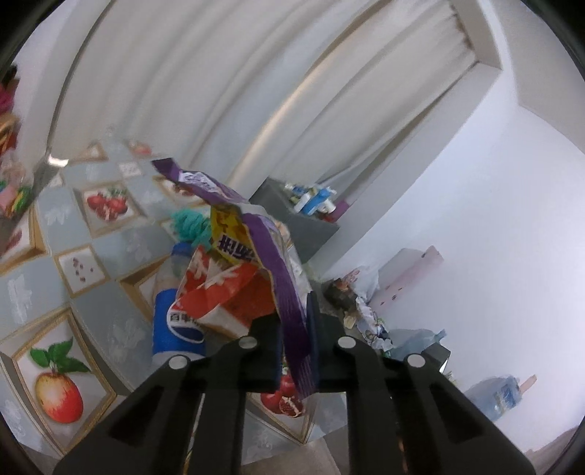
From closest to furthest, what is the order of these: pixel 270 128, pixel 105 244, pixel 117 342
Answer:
pixel 117 342
pixel 105 244
pixel 270 128

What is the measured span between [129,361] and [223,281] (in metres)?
0.150

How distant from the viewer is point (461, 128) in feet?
3.587

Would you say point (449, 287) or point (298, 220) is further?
point (449, 287)

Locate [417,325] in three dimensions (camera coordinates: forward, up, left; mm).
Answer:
(1567, -643, -1030)

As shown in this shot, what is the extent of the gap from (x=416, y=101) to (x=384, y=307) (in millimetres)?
1658

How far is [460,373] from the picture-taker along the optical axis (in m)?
1.167

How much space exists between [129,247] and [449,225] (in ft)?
6.676

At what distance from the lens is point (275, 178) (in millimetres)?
1333

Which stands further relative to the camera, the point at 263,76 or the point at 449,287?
the point at 449,287

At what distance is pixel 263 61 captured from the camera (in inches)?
32.45

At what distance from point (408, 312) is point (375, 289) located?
360mm

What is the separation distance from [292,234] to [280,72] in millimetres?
888

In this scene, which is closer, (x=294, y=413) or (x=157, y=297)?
(x=157, y=297)

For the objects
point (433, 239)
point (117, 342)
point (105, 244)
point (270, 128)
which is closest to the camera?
point (117, 342)

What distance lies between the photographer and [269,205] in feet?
4.002

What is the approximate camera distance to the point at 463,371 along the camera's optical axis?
115.7cm

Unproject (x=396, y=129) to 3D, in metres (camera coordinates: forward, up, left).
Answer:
(1.356, 0.853, -0.756)

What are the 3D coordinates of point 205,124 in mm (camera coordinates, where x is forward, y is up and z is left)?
(975, 631, 445)

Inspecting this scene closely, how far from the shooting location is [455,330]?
4.329 ft

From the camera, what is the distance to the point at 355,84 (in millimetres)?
1007

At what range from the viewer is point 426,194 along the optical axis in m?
1.441

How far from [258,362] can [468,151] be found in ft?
6.576
